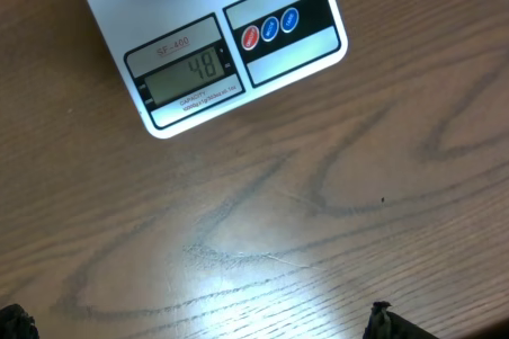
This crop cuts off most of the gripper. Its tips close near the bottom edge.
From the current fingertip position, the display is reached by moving 0.4 centimetres left, 4.3 centimetres up and 19.2 centimetres forward.
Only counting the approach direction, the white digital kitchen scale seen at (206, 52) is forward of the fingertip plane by 19.5 centimetres.
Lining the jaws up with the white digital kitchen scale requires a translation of 0.3 centimetres right and 5.5 centimetres up.
